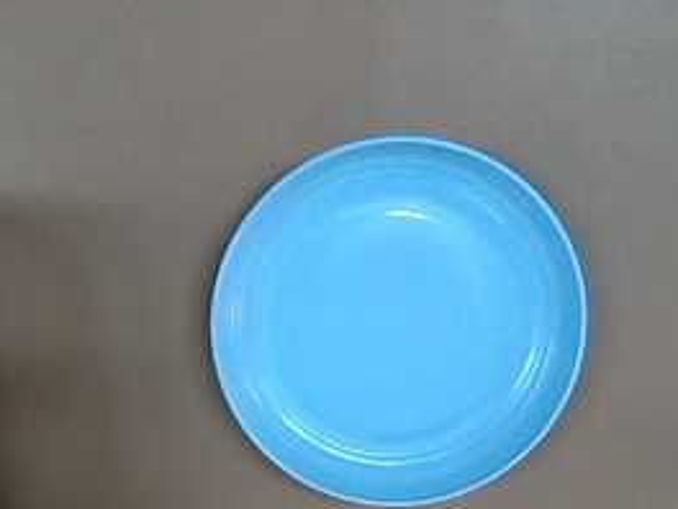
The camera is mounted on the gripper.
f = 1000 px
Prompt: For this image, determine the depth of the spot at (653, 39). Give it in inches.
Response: 21.7

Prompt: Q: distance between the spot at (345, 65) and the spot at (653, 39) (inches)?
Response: 6.4

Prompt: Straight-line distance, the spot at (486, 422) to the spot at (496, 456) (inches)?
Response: 0.8

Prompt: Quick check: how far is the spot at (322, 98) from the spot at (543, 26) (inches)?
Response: 4.8

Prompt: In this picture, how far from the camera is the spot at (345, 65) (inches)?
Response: 21.3

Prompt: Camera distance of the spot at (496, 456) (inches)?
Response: 21.6

